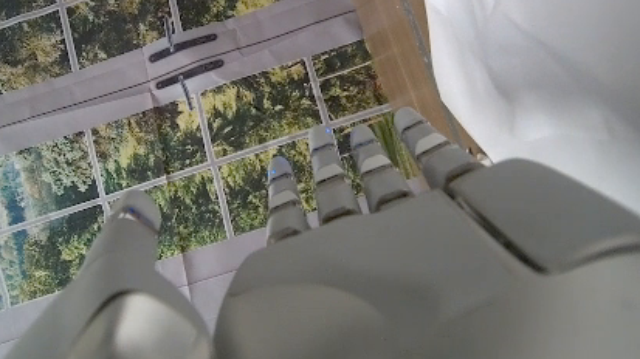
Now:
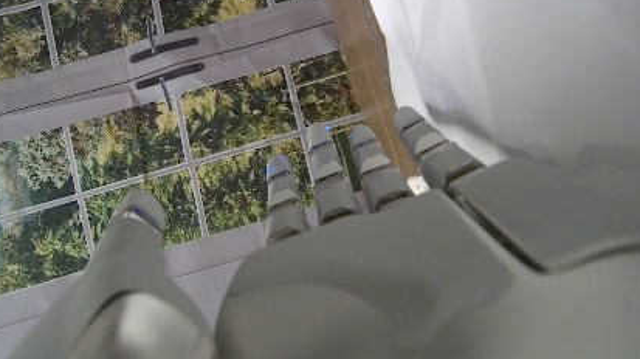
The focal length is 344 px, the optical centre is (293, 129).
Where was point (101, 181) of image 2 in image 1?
[124, 184]
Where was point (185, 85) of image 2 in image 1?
[205, 83]
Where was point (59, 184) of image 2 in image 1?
[83, 189]
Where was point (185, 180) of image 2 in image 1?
[208, 180]
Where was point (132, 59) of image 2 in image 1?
[151, 59]
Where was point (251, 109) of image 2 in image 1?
[273, 104]
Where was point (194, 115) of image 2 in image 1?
[215, 113]
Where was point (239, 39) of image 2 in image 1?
[258, 33]
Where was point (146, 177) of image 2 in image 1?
[169, 178]
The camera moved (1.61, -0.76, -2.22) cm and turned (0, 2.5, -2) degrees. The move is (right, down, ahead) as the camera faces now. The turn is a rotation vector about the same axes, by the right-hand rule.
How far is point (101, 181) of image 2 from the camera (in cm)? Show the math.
In image 1: (124, 184)
Lens distortion: small
Corrected for the turn = (124, 184) rotated by (0, -2.5, 2) degrees = (103, 179)
Parallax in x = 103 − 101 = 2 px, too small to triangulate
Depth ≈ 59.7 cm
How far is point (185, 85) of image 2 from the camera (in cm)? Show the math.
In image 1: (205, 83)
Lens distortion: small
Corrected for the turn = (205, 83) rotated by (0, -2.5, 2) degrees = (191, 79)
Parallax in x = 191 − 185 = 6 px, too small to triangulate
Depth ≈ 60.4 cm
